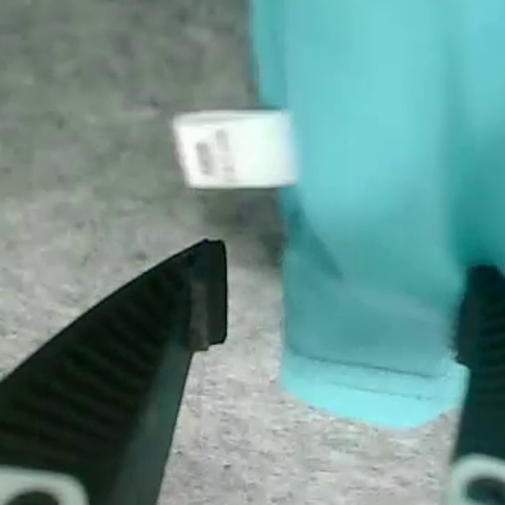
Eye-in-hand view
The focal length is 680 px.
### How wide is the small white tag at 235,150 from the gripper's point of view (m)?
About 0.02m across.

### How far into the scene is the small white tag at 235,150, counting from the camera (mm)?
The depth is 99mm.

